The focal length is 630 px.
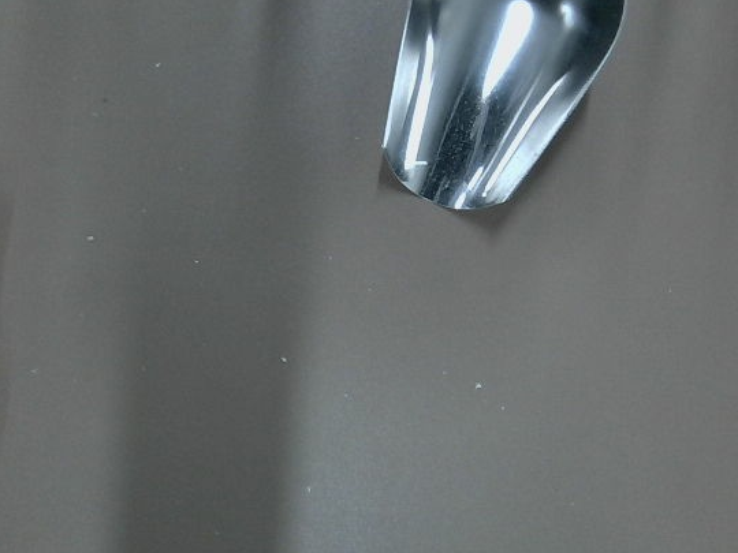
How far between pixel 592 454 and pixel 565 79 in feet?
0.63

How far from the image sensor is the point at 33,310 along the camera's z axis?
1.098 ft

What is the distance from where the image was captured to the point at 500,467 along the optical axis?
0.33 meters

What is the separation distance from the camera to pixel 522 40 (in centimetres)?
30.3

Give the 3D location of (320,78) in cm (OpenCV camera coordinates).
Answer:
(-2.5, -10.3, 32.9)

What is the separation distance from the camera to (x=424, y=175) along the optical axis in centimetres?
31.9

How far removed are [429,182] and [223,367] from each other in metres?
0.14

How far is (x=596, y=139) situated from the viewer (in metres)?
0.33

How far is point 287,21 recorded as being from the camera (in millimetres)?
328

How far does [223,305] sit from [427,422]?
0.12 meters

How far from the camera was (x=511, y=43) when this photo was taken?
30.4 cm

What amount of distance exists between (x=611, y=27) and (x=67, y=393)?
0.33 metres

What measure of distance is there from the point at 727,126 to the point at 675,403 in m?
0.15

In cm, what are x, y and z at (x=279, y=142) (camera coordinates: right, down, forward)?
(-4.7, -7.0, 33.0)

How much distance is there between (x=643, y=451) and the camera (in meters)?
0.33

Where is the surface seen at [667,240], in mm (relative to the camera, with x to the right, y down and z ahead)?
(158, -19, 328)

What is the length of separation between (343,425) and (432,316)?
74 mm

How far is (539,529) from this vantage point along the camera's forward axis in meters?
0.33
